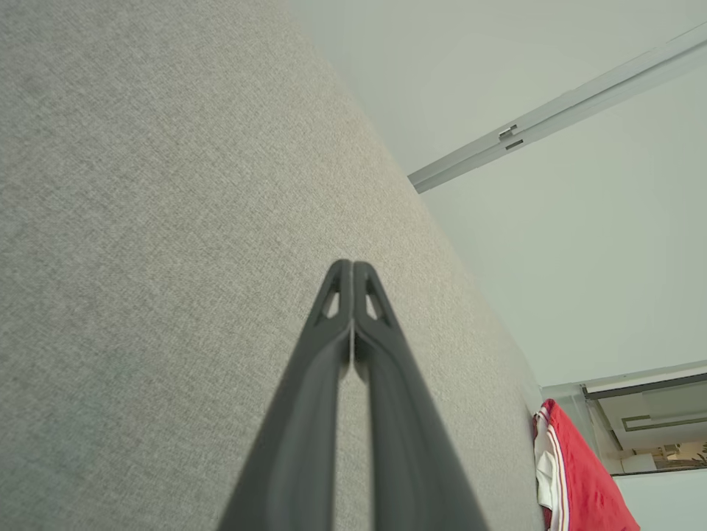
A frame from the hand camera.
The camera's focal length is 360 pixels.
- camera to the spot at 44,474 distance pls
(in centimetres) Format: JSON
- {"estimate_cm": 11.1}
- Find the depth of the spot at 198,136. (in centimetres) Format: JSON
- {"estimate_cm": 18.8}
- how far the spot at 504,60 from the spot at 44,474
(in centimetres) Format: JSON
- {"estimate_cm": 76.1}
